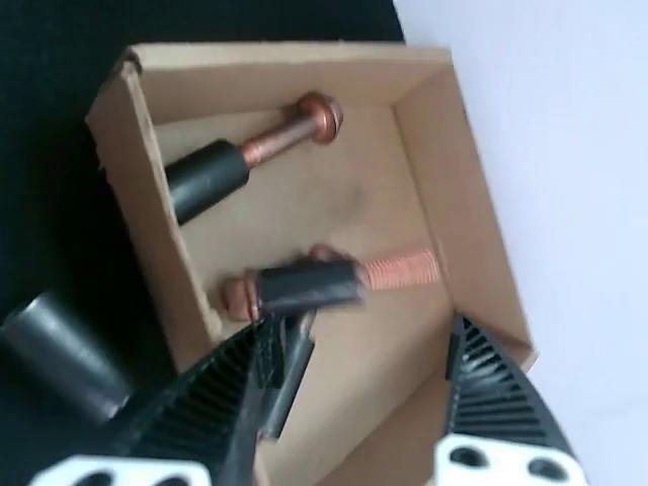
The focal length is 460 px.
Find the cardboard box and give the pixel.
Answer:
(461, 203)

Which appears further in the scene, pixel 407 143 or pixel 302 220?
pixel 407 143

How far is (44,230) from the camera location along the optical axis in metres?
0.12

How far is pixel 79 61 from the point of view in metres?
0.13

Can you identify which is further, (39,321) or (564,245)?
(564,245)

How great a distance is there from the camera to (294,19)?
0.18 m

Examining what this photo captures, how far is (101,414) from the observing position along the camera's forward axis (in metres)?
0.11

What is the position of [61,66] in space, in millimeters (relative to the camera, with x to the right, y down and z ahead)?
(-76, -49, 127)

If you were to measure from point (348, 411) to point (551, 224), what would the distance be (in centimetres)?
15.2

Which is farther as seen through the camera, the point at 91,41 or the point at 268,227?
the point at 268,227

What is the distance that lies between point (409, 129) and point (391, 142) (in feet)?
0.04

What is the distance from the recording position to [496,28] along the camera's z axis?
228 mm

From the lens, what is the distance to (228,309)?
0.15m

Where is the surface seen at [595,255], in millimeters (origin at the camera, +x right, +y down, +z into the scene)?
(137, 6, 241)

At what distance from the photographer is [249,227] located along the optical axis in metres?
0.16

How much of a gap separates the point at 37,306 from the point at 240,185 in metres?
0.07

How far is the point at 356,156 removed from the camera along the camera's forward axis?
19.9cm

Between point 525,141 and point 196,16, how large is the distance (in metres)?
0.17
